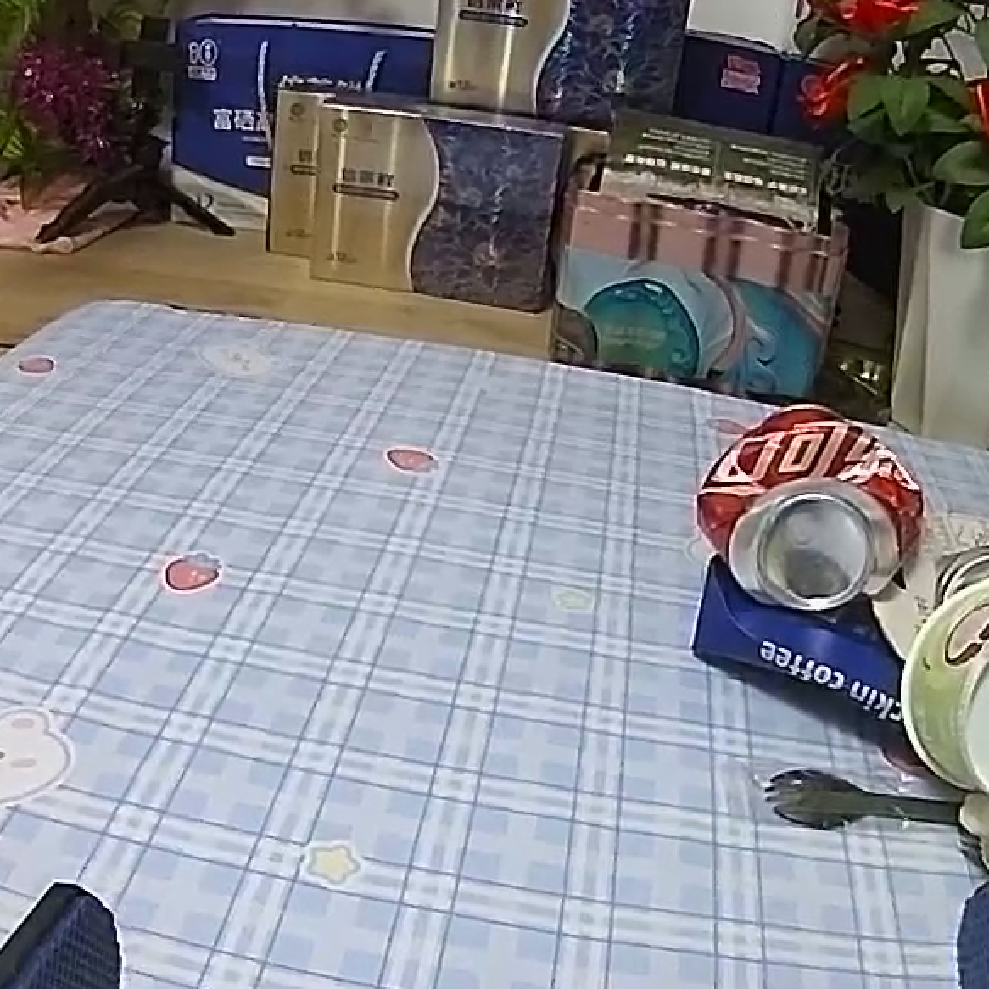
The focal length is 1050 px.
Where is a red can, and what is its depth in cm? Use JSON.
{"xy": [796, 443], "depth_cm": 45.3}
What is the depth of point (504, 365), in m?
0.714
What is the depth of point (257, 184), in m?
0.971
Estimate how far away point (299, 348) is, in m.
0.693
